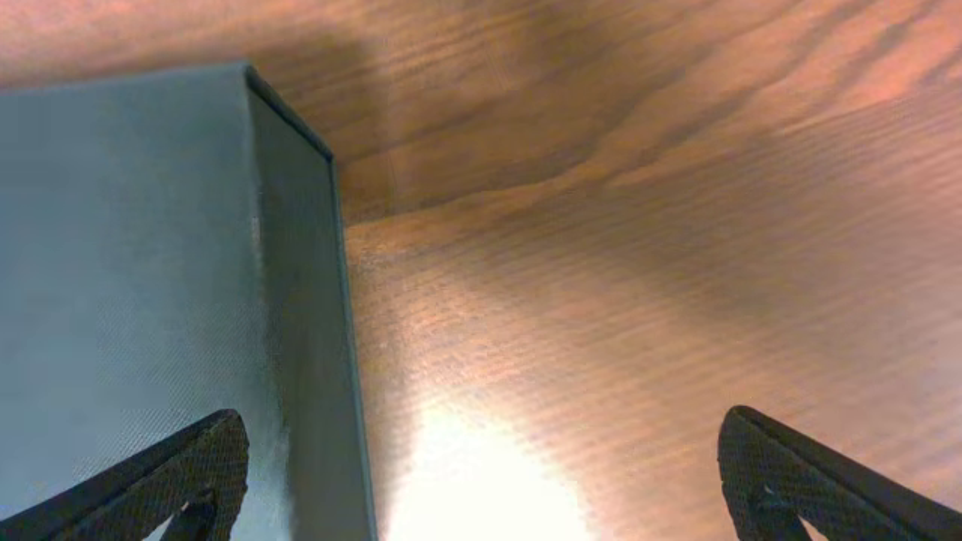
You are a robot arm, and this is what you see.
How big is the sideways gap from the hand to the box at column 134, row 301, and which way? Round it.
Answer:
Left by 9 cm
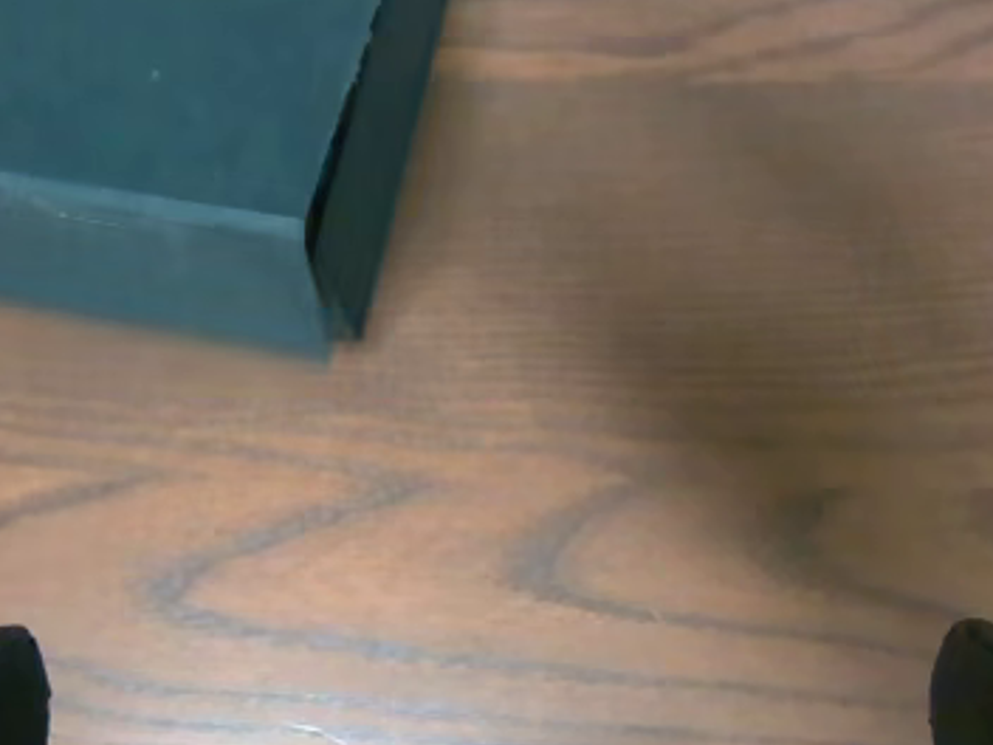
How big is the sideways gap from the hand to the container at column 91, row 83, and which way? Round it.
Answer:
Left by 13 cm
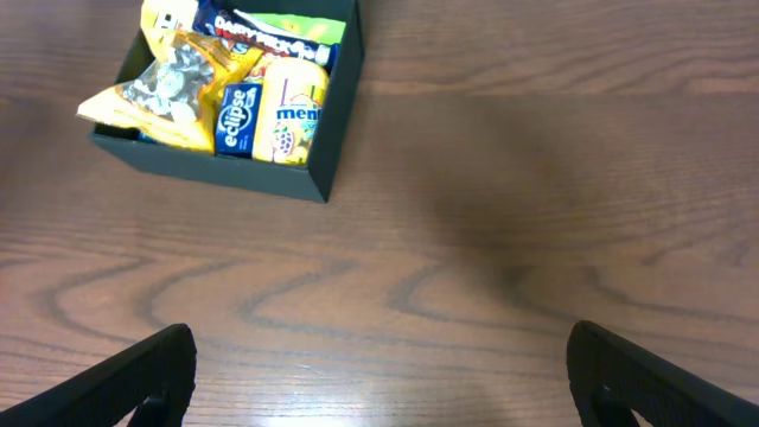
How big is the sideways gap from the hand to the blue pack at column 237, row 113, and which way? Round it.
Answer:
Left by 13 cm
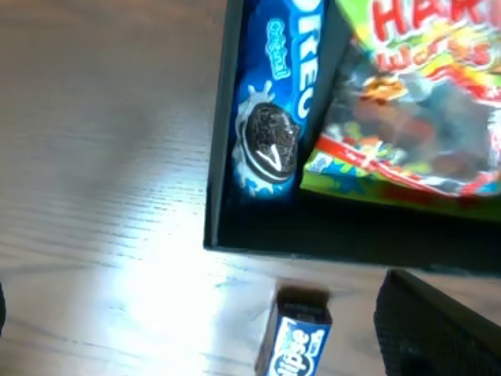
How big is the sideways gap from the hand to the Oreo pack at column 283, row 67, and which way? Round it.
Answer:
Right by 5 cm
